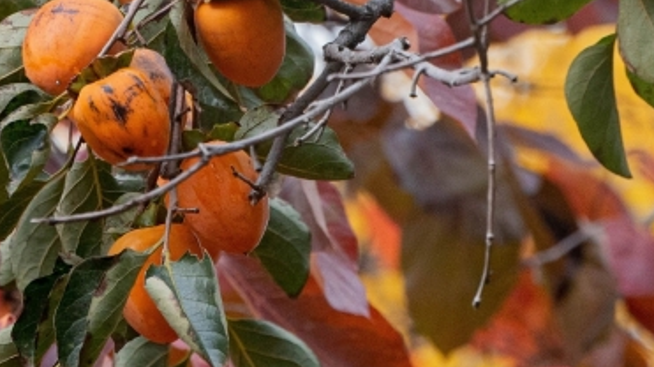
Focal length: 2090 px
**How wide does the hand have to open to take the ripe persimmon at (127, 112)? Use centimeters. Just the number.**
6.0

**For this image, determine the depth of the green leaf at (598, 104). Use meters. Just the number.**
1.225

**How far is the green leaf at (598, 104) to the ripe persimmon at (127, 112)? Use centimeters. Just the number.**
32.4

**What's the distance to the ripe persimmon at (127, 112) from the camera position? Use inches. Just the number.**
41.4

